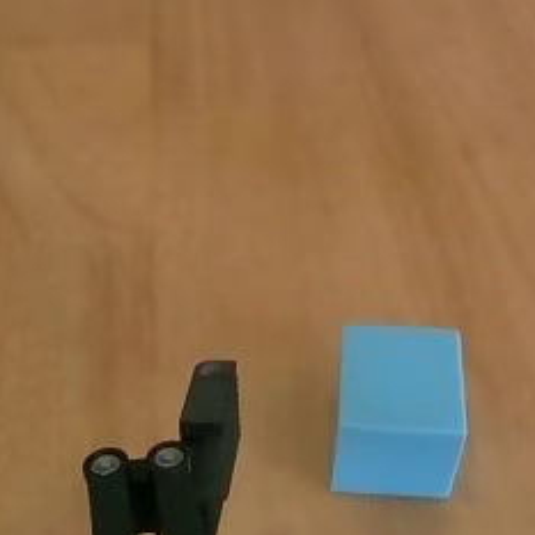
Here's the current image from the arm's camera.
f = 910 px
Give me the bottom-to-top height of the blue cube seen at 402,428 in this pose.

About 1.2 inches

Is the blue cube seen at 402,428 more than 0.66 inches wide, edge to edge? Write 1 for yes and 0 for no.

1

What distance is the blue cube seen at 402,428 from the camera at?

About 8.1 inches

